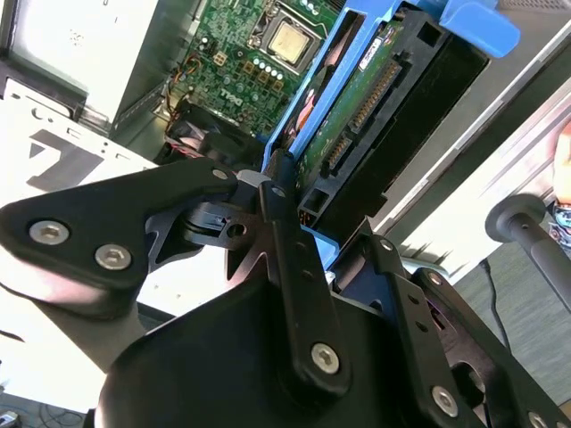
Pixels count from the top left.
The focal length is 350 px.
### The surface at column 472, row 28 — depth?
a) 0.329 m
b) 0.099 m
c) 0.147 m
d) 0.220 m
b)

### Compare the depth of the surface at column 570, row 262 and the surface at column 386, row 407; which is closer to the camera?
a) the surface at column 570, row 262
b) the surface at column 386, row 407
b)

### Checking: how far is the surface at column 203, row 332 from my camera right now?
a) 0.036 m
b) 0.124 m
c) 0.067 m
c)

### Which is farther away in this picture, the surface at column 339, row 313 or the surface at column 294, row 384?
a) the surface at column 339, row 313
b) the surface at column 294, row 384
a)

### I want to know how far the surface at column 131, row 137 is from the camera.
a) 0.144 m
b) 0.031 m
c) 0.067 m
d) 0.311 m
d)

